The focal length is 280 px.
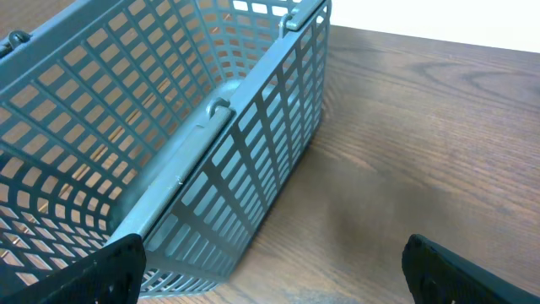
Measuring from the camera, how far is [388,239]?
373mm

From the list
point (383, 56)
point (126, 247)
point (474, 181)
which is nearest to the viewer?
point (126, 247)

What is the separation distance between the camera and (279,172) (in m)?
0.361

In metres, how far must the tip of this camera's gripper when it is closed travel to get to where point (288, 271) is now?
0.309

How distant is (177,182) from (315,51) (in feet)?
0.732

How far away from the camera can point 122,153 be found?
0.426 meters

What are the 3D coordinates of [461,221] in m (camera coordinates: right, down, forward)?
(0.257, 0.094, 0.368)

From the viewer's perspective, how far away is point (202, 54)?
49.2cm

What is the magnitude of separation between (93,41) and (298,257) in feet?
1.286

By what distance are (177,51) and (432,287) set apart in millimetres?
472

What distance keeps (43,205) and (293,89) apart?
1.145 ft

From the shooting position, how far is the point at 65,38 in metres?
0.318

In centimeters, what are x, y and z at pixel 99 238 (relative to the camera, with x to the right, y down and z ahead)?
(-25.2, 12.6, 39.7)

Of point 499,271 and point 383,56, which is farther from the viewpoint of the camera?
point 383,56

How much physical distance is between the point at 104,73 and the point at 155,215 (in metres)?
0.308

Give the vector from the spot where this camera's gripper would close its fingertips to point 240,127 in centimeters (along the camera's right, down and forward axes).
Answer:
(-2.5, -5.3, 12.5)

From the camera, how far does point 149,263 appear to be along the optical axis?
183 millimetres

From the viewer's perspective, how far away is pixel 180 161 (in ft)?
0.512

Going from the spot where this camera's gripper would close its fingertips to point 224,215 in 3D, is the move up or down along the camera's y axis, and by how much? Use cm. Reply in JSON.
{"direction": "down", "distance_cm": 2.6}

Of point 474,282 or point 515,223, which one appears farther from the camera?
point 515,223

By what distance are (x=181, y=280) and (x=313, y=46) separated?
0.866 feet

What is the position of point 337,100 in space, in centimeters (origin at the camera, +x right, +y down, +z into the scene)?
(12.5, -10.0, 52.2)

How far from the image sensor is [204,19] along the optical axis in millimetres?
458

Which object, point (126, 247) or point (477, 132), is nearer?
point (126, 247)

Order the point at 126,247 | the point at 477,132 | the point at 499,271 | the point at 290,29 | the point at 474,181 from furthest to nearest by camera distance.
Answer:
the point at 477,132 > the point at 474,181 > the point at 499,271 > the point at 290,29 > the point at 126,247

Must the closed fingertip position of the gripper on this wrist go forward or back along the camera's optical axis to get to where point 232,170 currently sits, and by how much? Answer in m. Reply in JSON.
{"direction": "forward", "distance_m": 0.141}

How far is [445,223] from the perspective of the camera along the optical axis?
1.214 ft
